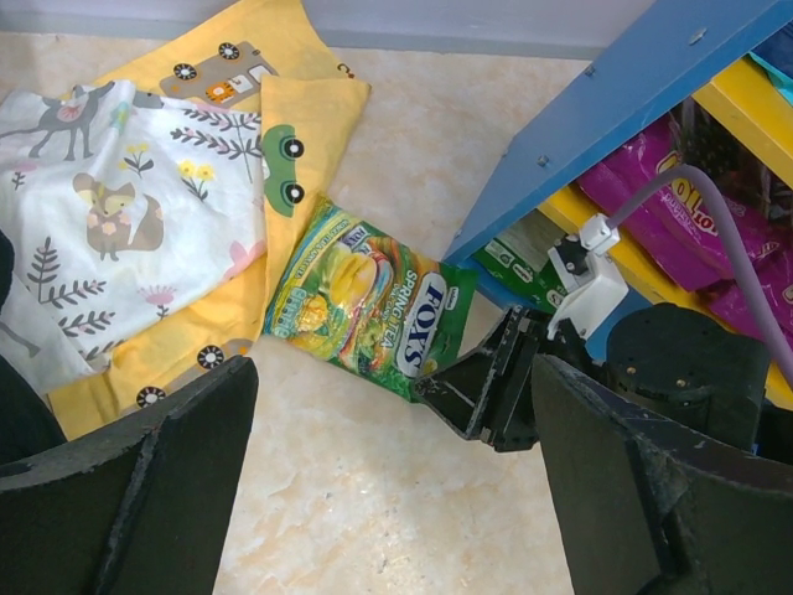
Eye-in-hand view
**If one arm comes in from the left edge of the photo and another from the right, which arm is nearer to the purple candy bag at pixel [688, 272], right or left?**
Right.

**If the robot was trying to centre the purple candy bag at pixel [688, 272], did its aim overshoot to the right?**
No.

